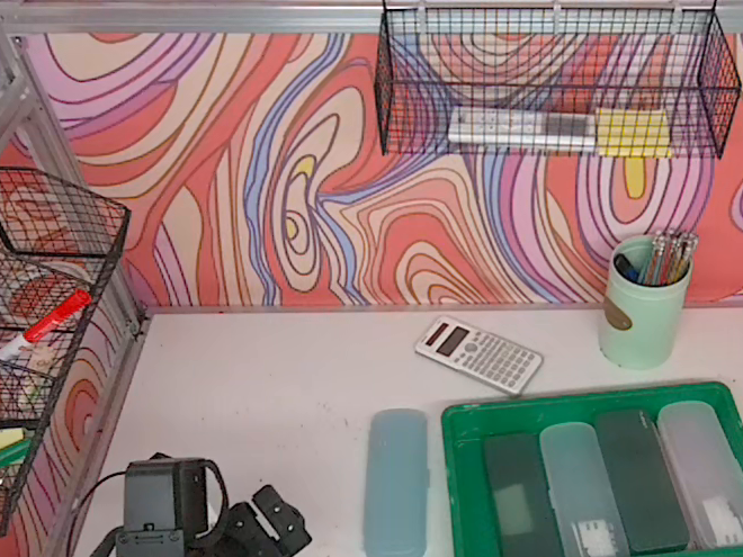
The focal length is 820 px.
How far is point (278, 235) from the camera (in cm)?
117.0
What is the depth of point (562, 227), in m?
1.170
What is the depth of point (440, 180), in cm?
111.1
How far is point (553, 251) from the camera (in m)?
1.197
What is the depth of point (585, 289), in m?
1.252
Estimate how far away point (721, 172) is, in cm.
111.3
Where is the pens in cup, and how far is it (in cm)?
(670, 253), 106.2 cm
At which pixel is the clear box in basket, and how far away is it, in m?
(479, 128), 0.832 m
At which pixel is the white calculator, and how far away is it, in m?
(502, 364), 1.150 m
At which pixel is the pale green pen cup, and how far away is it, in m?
(642, 325), 1.099 m
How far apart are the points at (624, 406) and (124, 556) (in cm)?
63.7
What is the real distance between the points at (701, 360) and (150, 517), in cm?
80.9
